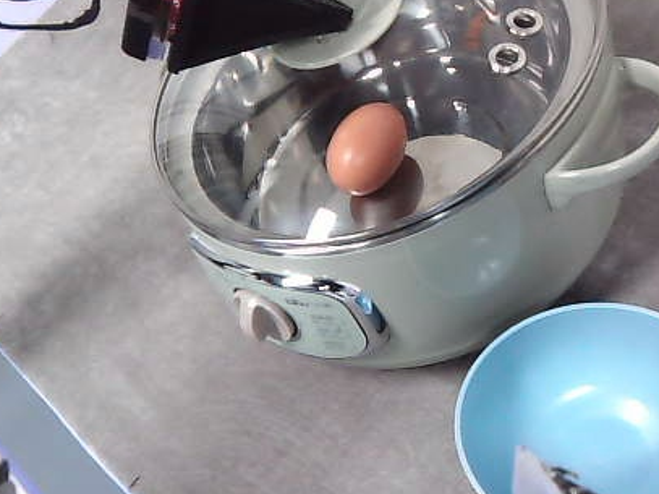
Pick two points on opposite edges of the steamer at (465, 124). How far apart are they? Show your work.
Physical span ≈ 21.8 cm
Edge pixels: (213, 279), (609, 37)
Apparent span = √((609 - 213)² + (279 - 37)²) = 464 px
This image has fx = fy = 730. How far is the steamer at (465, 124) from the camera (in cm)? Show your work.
Distance = focal length × physical span / apparent span = 730 × 21.8 / 464 = 34.3 cm
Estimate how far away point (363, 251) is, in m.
0.326
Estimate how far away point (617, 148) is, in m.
0.349
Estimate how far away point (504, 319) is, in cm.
37.8
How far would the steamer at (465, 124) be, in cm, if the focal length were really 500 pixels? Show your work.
Distance = focal length × physical span / apparent span = 500 × 21.8 / 464 = 23.5 cm
